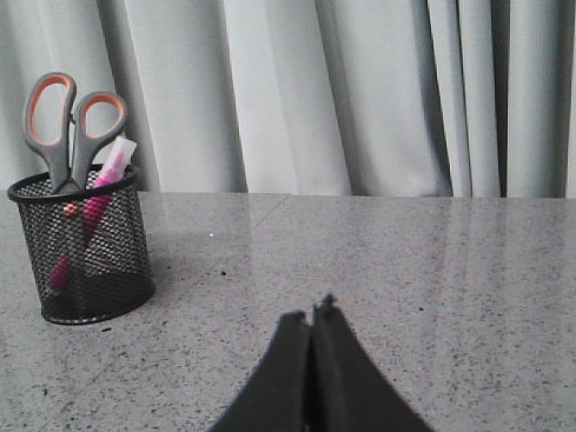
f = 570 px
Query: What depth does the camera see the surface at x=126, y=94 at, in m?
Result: The camera is 0.753m from the surface at x=126, y=94.
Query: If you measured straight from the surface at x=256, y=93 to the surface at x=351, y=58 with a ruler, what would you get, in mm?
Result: That's roughly 118mm.
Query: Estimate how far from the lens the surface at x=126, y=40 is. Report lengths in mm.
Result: Around 726mm.
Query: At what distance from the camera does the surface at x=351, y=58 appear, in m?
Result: It's about 0.655m away.
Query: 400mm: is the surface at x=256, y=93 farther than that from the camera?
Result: yes
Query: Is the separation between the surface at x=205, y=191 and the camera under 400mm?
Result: no
